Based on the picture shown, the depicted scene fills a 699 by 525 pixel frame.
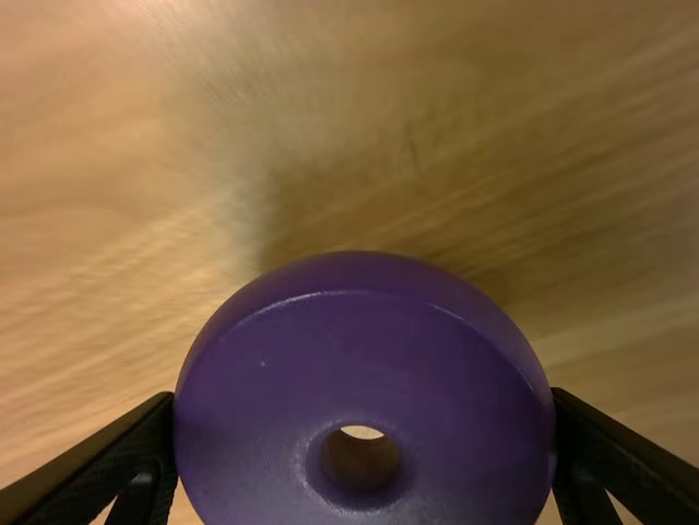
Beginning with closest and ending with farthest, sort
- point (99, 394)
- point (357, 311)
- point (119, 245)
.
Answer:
point (357, 311)
point (119, 245)
point (99, 394)

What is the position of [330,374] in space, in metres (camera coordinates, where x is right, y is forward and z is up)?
(-0.004, 0.073, -0.020)

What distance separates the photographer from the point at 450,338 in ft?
0.231

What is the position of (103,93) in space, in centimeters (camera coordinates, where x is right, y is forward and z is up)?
(-6.5, 11.0, 4.3)

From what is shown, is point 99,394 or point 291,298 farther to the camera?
point 99,394

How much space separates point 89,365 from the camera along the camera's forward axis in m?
0.143

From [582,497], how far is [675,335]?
8.4cm

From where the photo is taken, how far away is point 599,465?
0.069m

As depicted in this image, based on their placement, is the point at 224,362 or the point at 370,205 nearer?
the point at 224,362

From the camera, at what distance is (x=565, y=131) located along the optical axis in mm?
110

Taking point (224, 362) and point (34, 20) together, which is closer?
point (224, 362)

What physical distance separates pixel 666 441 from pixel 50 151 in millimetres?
214

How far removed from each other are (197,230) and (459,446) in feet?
0.296

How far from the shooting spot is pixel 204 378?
2.99 inches

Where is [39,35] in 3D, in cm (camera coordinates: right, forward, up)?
(-7.8, 10.6, 5.6)

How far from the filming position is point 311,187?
0.117 meters

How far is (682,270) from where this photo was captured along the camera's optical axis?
4.81 inches

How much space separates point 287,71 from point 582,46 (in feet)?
0.237

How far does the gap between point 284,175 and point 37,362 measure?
109mm

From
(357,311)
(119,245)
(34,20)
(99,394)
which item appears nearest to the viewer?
(357,311)

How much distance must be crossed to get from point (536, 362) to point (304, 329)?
4.3cm

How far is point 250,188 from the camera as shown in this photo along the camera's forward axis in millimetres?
118

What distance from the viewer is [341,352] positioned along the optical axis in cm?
7.2
